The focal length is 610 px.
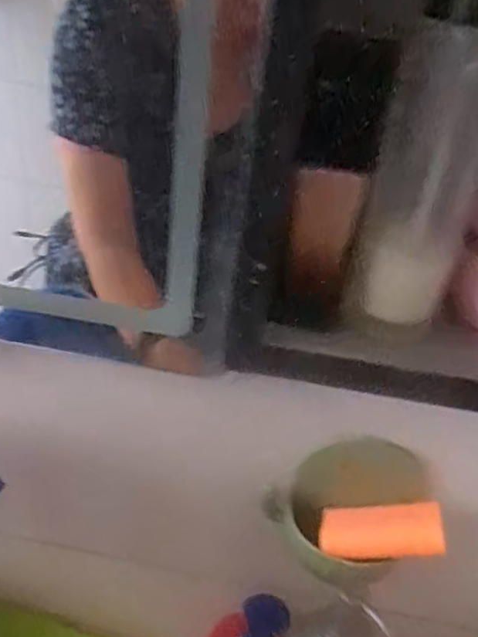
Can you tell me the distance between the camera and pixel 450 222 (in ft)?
0.859

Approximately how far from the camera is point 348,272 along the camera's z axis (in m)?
0.266

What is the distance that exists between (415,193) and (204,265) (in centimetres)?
13.0

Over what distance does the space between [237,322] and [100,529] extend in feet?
0.871

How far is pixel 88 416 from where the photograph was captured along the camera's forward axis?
1.521ft

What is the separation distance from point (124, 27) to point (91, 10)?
0.153 feet

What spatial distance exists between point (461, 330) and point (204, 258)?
14.0 cm

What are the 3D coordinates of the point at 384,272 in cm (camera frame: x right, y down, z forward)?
(6.2, -1.8, 26.7)

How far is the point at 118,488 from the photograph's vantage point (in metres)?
0.490

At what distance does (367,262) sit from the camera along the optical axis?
0.870 feet

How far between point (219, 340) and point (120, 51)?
17.37 inches

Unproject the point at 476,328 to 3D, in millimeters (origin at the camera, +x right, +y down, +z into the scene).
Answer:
(108, 6, 285)

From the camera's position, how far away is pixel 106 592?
0.537m

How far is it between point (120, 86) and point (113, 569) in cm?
51.8

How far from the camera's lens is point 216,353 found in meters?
0.376

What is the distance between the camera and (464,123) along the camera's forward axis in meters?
0.242

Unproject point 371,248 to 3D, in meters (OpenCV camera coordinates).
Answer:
(0.055, -0.028, 0.263)

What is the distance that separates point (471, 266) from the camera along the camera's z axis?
0.271 meters
